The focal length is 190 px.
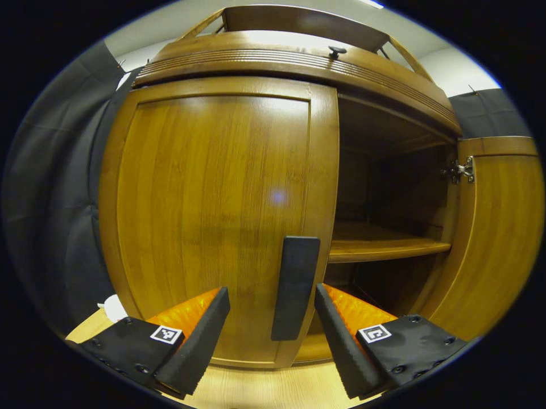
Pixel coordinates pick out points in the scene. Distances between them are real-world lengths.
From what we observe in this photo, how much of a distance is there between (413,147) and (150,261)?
0.509 metres

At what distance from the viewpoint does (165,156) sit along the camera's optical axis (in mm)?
161

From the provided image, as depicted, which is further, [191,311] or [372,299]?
[372,299]

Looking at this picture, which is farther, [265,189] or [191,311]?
[265,189]

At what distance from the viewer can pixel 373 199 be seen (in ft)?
1.621

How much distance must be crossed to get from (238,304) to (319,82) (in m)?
0.319

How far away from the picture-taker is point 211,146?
6.55 inches

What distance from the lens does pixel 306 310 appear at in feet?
0.582

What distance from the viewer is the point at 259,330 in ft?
0.620

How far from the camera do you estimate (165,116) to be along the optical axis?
6.11 inches

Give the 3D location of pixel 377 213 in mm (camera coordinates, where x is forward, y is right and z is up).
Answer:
(462, 302, -29)

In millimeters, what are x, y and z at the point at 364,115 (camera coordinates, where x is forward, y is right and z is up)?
(220, 138, 154)

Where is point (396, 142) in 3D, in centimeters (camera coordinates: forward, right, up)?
(30.7, 26.9, 15.5)

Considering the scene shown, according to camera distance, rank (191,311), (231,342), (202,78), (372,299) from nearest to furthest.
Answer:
(191,311)
(202,78)
(231,342)
(372,299)

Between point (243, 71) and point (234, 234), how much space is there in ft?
0.697

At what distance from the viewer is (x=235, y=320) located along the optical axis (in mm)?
186

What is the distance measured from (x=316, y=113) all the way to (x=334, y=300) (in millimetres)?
203

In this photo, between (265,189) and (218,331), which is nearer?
(218,331)

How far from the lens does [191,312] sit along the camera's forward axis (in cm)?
9.1

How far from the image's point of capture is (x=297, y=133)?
0.174 metres

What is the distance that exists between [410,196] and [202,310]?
1.461ft

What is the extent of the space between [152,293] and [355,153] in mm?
608

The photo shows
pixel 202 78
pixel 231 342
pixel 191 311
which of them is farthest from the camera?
pixel 231 342
